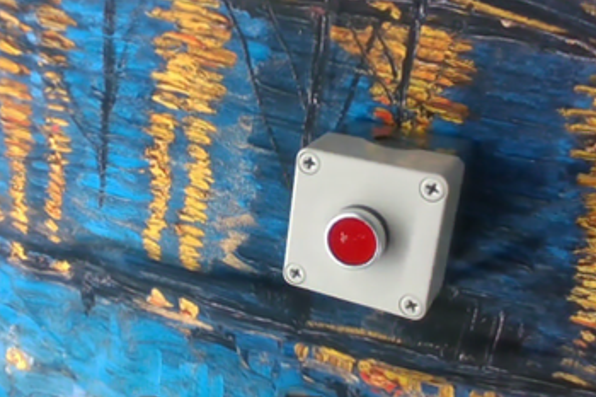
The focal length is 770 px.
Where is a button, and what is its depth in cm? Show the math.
Location: (355, 230)
Edges: (335, 258), (377, 216)
Span in pixels = √((377 − 335)² + (258 − 216)²) = 59 px
True span ≈ 2.9 cm
Depth = focal length × true span / span in pixels = 770 × 2.9 / 59 = 37.8 cm
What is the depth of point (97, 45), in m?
0.51
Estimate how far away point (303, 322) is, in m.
0.50
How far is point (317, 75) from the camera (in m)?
0.45
